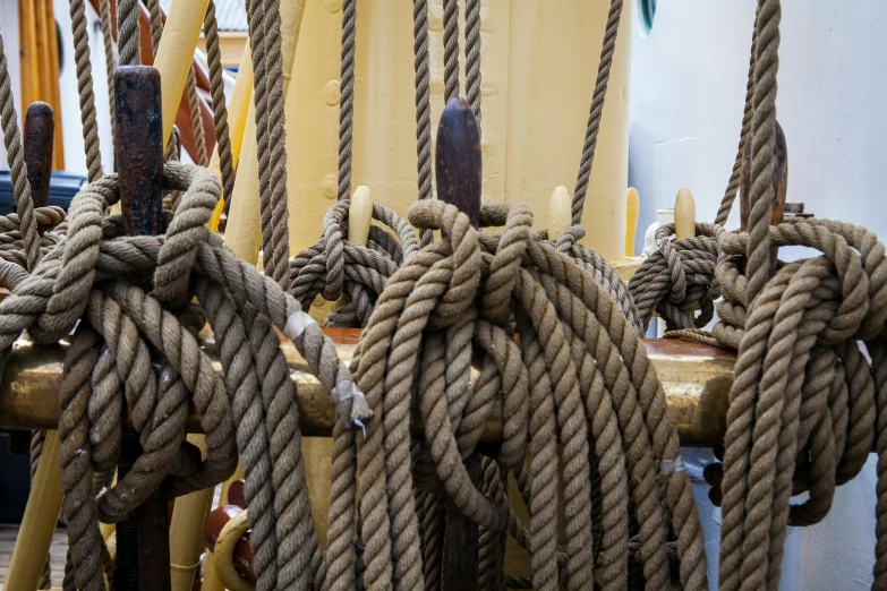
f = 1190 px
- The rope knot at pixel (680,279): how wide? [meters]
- 0.15 m.
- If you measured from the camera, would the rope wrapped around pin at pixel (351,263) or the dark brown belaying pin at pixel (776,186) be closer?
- The dark brown belaying pin.
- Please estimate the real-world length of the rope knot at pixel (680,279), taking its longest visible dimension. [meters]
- 0.22 m.
